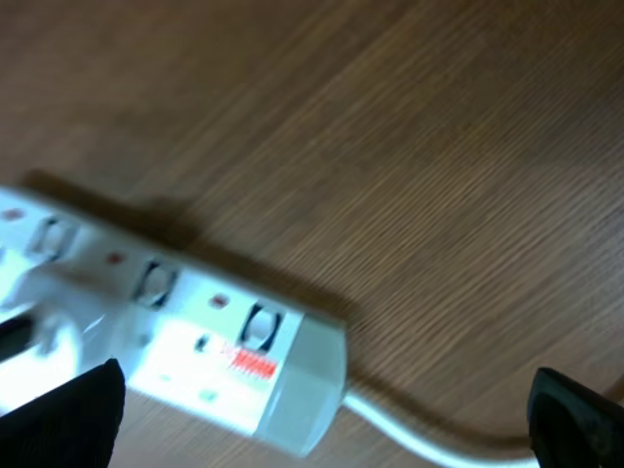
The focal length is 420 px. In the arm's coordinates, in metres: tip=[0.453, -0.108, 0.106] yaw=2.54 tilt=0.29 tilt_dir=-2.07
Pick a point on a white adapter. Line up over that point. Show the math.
White adapter: at (224, 350)
Spot straight below the gripper: (334, 268)
Gap right in the picture ~ -0.052 m
Gap up in the picture ~ -0.034 m
Picture right, in the arm's axes = (cos(yaw), sin(yaw)) = (cos(2.54), sin(2.54)) = (-0.824, 0.566)
Picture up, in the arm's axes = (-sin(yaw), cos(yaw)) = (-0.566, -0.824)
Move = gap right * picture right + gap up * picture up = -0.052 * (-0.824, 0.566) + (-0.034) * (-0.566, -0.824) = (0.062, -0.001) m
Target = tip + move = (0.453, -0.108) + (0.062, -0.001) = (0.515, -0.109) m
Distance to move = sqrt(0.062**2 + (-0.001)**2) = 0.062 m
Lined up before the move (within 0.02 m)? 0.062 >= 0.02, so no
